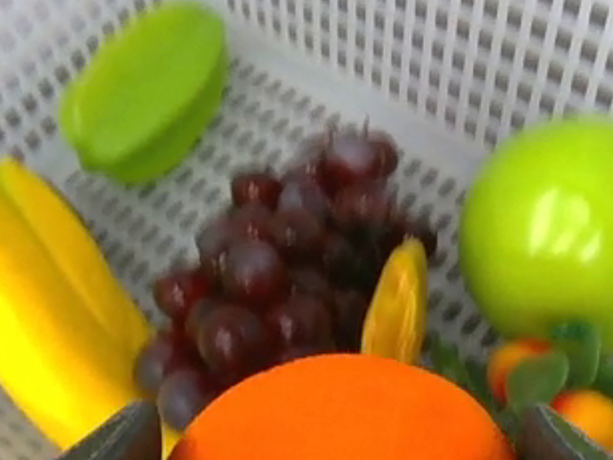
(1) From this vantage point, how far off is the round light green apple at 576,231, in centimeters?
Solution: 23.6 cm
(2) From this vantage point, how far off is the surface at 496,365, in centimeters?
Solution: 24.7 cm
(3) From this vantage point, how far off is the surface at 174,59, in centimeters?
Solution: 35.9 cm
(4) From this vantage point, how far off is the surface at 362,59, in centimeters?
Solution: 36.0 cm
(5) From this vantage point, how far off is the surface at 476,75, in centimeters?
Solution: 31.8 cm
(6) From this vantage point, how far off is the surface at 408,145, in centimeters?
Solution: 35.8 cm
